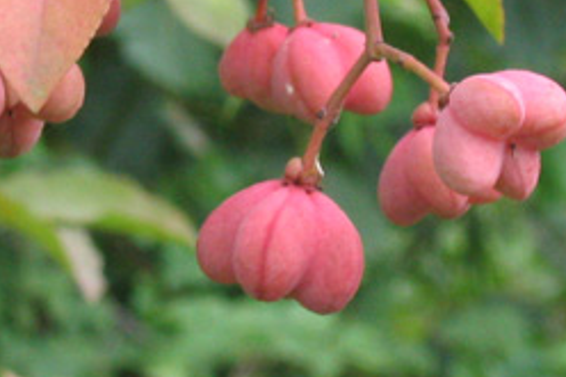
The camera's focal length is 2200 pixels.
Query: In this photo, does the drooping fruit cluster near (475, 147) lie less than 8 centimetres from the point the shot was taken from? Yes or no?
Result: no
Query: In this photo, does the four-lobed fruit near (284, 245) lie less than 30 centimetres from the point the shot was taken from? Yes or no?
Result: yes
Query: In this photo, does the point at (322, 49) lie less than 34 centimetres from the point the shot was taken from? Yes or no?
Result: yes
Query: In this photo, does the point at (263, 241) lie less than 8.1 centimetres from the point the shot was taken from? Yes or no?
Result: no
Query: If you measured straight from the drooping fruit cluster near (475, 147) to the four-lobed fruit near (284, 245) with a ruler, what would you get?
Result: Best guess: 1.8 centimetres.
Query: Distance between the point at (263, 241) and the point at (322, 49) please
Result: Approximately 2.1 centimetres.
